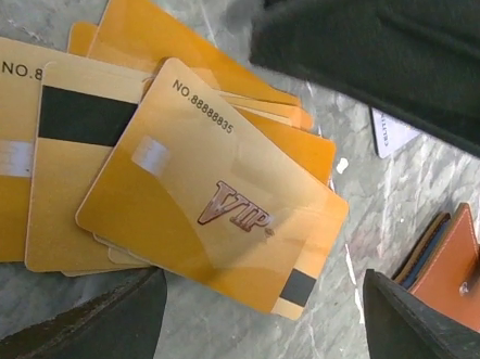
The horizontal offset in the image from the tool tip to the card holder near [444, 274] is 98 mm right.
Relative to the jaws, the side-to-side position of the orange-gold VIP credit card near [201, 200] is 19 mm left.
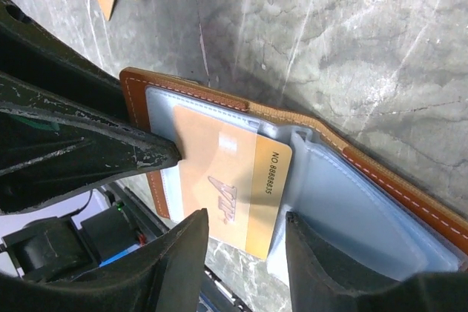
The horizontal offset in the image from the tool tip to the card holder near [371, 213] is 44 mm right.
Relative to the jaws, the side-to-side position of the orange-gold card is 5 mm left.
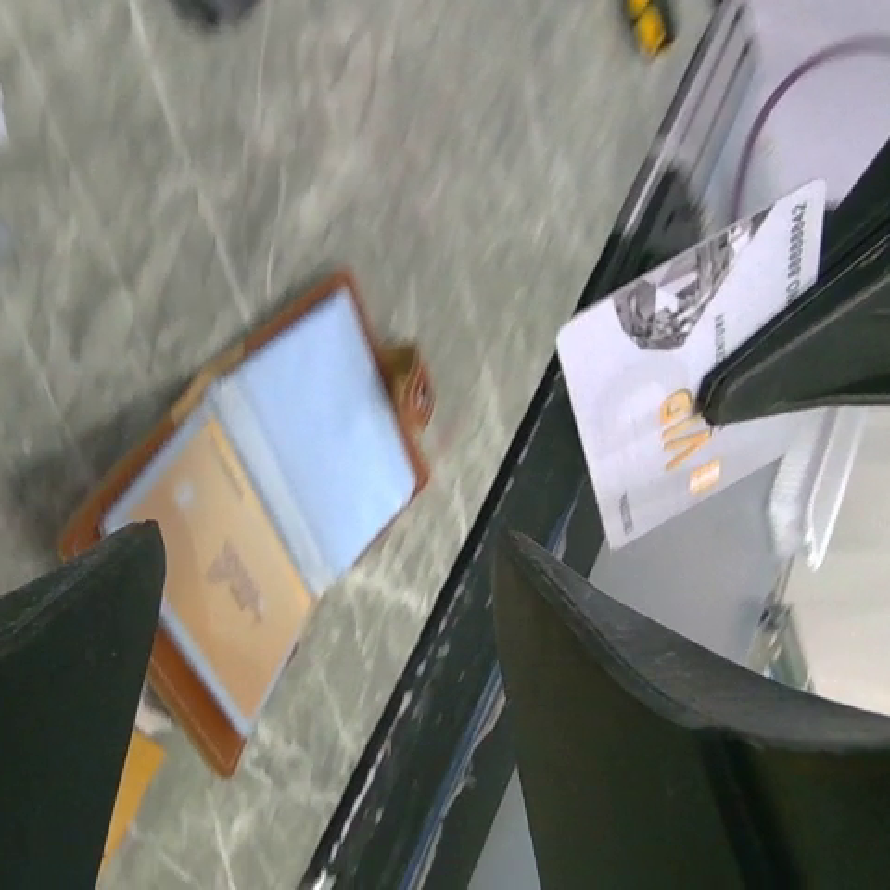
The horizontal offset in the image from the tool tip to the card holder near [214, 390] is 42 mm left.
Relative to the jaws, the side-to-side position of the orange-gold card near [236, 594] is 34 mm left.
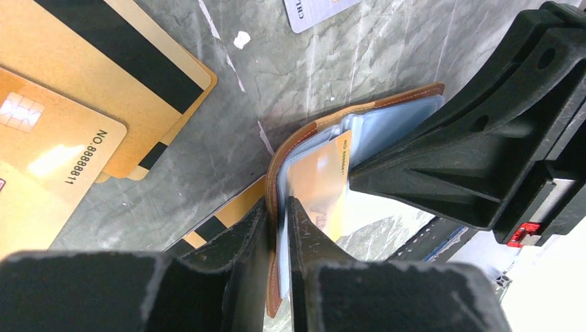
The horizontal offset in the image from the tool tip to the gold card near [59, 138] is 72 mm left.
